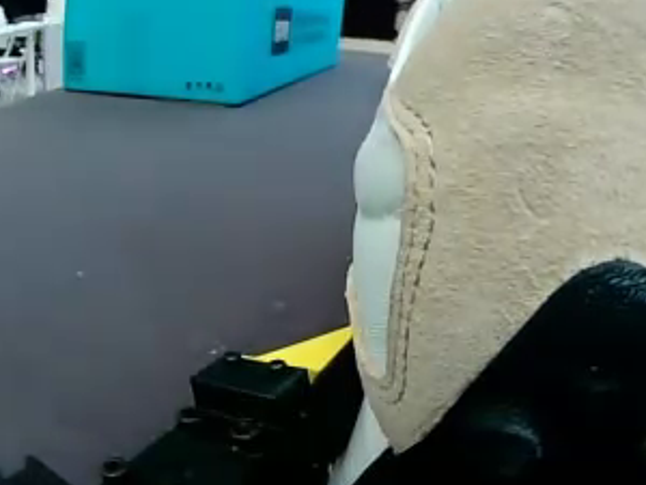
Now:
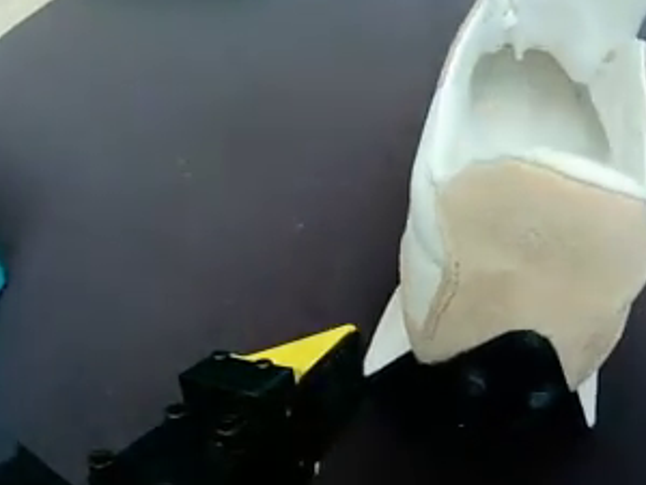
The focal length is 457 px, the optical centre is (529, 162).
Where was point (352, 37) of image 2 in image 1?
[296, 152]
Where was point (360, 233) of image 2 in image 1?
hidden
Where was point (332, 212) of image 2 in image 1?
[268, 329]
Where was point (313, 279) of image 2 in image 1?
hidden
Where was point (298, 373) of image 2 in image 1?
on the gripper
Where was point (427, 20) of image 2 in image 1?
hidden
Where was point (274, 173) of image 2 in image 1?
[193, 282]
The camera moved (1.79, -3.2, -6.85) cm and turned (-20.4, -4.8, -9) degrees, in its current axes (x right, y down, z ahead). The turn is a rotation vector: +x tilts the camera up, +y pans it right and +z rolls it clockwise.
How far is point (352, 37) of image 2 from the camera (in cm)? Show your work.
Match in image 1: (296, 152)
Lens distortion: too large to triangulate
Depth by eye ~ 35.6 cm
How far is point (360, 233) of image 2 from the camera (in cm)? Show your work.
Match in image 1: hidden, so can't triangulate
Depth by eye ~ 21.3 cm
